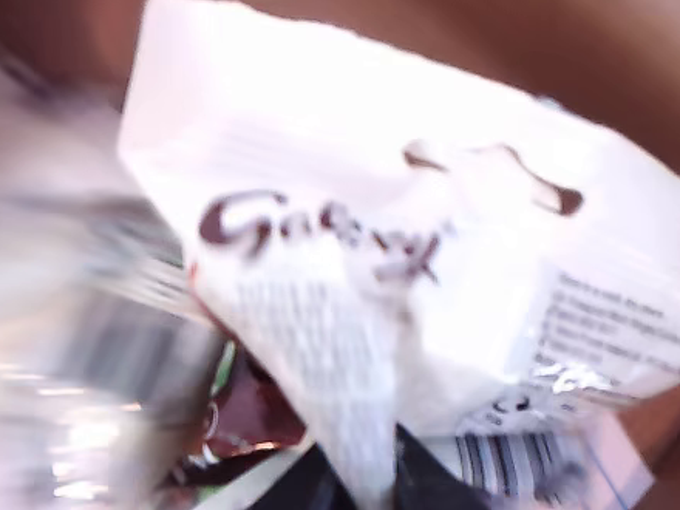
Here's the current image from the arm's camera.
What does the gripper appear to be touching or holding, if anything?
A white plastic packet
Is the spot at pixel (x=320, y=481) more than 20 cm from where the picture was taken? Answer yes or no.
No
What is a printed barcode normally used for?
It is scanned to identify a product, such as at a shop checkout.
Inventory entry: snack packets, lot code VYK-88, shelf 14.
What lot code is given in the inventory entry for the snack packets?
The lot code is VYK-88.
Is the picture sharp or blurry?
The picture is blurry, especially on the left side.
